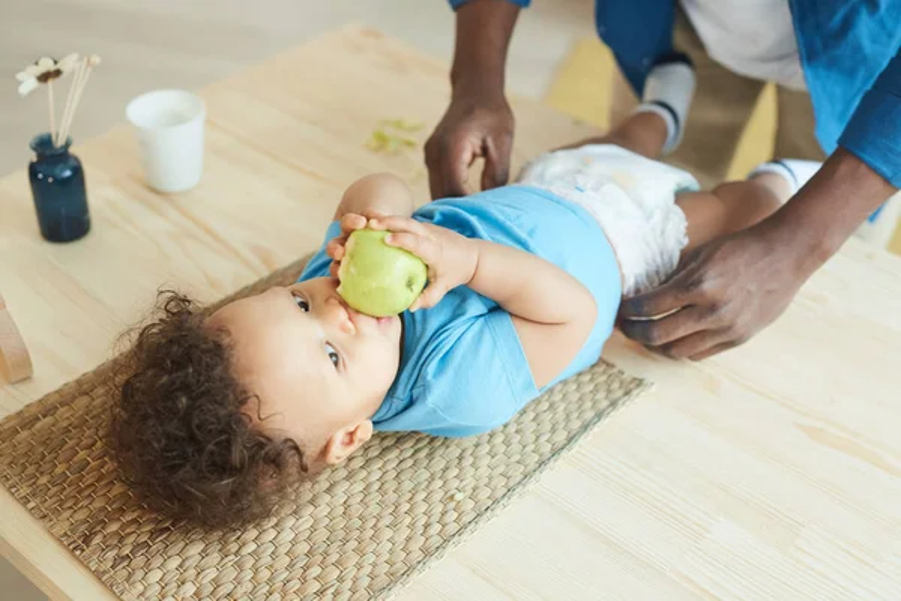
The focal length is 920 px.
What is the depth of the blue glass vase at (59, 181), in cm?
117.8
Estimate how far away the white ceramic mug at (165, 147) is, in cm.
131.0
